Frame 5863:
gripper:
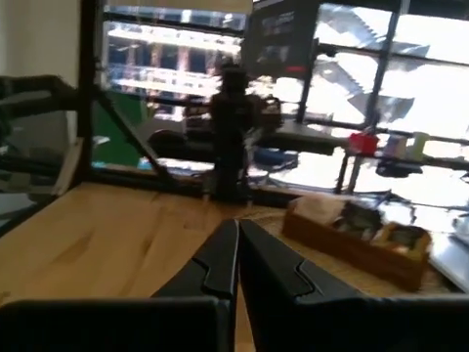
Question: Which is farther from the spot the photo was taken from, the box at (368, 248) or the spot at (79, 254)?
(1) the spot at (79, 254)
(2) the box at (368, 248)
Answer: 2

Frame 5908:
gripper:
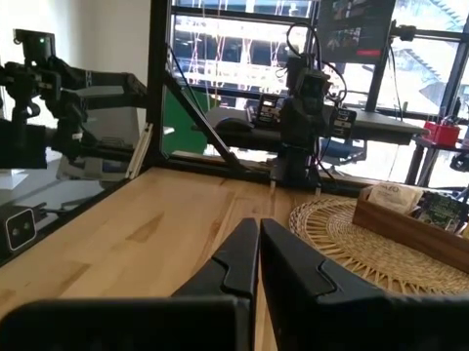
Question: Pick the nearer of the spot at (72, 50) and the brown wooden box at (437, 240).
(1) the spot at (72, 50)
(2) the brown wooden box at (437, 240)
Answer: 2

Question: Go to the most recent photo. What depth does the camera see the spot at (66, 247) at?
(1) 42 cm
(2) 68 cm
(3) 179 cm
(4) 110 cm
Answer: 1

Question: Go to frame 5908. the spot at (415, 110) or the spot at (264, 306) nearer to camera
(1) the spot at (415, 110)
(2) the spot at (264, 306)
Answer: 2

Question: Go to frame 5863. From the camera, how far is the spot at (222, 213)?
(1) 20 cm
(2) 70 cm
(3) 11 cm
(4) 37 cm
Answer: 2

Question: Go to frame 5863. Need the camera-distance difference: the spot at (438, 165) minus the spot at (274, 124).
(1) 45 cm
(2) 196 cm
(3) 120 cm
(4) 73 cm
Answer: 2

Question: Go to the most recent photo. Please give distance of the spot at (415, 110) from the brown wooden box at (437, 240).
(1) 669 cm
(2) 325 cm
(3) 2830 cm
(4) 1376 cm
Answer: 2

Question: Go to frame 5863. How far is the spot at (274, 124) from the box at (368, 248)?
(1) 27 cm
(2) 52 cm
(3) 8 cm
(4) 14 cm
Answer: 1

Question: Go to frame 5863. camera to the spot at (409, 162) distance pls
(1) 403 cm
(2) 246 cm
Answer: 2

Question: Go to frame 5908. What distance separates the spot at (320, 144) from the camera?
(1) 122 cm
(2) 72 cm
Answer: 2

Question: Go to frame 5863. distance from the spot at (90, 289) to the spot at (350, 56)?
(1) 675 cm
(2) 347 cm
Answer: 2

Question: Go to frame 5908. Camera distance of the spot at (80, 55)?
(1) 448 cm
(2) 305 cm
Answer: 2

